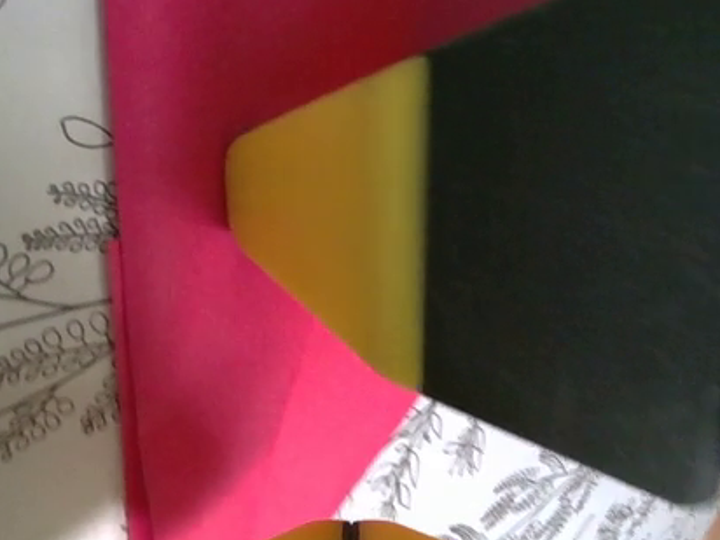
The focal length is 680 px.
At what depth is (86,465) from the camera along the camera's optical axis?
93mm

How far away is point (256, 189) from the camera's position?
9.0 centimetres

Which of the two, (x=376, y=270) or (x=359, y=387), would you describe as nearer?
(x=376, y=270)

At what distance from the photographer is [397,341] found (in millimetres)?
74

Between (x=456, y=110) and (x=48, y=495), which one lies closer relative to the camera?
(x=456, y=110)

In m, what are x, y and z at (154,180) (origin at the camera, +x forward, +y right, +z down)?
(0.090, -0.027, -0.012)

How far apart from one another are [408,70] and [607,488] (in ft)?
0.599

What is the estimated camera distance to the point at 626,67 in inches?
1.94

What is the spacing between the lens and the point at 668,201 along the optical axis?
1.97 inches

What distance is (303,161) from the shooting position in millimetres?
80

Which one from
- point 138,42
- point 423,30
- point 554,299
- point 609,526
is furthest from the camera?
point 609,526

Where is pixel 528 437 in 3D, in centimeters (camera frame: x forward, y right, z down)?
(7.2, 1.8, 1.8)

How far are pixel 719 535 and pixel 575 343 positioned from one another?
11.78 inches

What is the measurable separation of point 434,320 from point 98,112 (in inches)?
1.92

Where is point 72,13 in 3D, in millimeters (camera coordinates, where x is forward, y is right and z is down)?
(80, -34, -30)

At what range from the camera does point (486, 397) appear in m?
0.072

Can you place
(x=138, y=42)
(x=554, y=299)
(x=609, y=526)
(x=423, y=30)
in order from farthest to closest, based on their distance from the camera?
1. (x=609, y=526)
2. (x=423, y=30)
3. (x=138, y=42)
4. (x=554, y=299)

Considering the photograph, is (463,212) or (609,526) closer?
(463,212)

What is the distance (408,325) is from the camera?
0.073 meters

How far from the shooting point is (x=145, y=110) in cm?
8.7

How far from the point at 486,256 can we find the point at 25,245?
55mm

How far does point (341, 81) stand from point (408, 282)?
48 mm

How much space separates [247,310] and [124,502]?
0.110 feet
